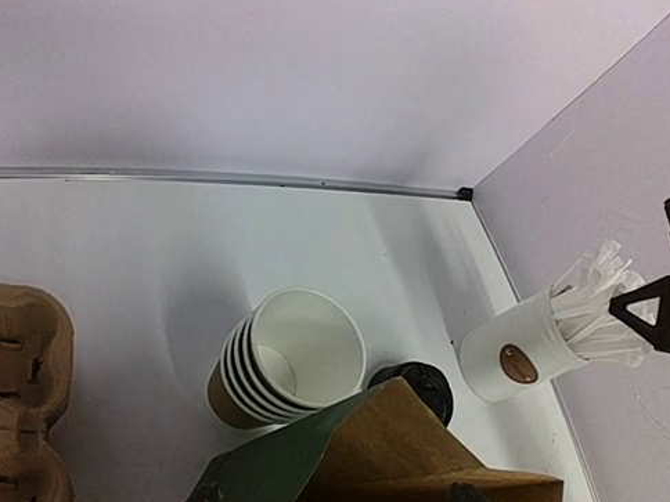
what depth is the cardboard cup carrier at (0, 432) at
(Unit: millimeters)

It's roughly 238 millimeters from the lens.

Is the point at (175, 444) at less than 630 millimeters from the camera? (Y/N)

Y

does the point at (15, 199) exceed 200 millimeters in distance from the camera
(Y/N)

Y

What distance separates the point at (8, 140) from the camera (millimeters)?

Depth: 394 millimeters.

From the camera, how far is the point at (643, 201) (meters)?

Roughly 0.580 meters.

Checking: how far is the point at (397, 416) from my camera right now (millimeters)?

Close to 187 millimeters.

